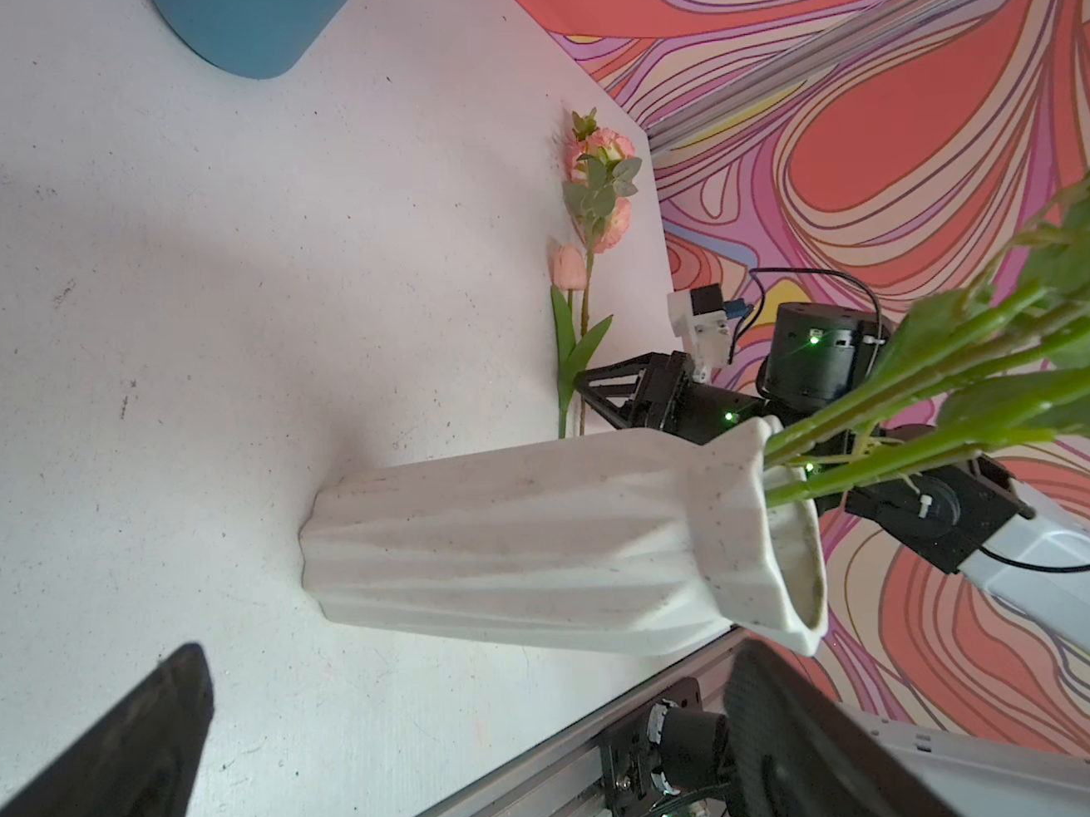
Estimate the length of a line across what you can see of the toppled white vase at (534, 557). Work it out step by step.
Physical size ≈ 24.0 cm
Opposite edges: (303, 576), (818, 534)
Size in the image = √((818 - 303)² + (576 - 534)²) = 517 px
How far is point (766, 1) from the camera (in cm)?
72.8
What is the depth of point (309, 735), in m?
0.288
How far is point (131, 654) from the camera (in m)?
0.240
